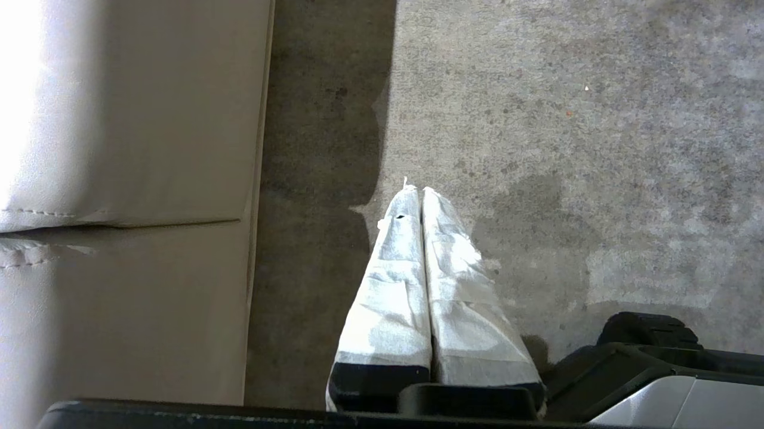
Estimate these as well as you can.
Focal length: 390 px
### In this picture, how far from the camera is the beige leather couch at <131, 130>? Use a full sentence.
The camera sees the beige leather couch at <131, 130> at a depth of 191 millimeters.

